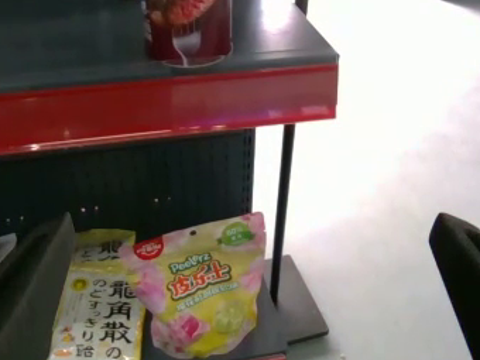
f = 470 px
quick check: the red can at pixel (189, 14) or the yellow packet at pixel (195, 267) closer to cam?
red can

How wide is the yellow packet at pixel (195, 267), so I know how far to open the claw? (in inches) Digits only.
5.9

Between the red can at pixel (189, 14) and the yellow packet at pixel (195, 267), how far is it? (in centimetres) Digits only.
31.4

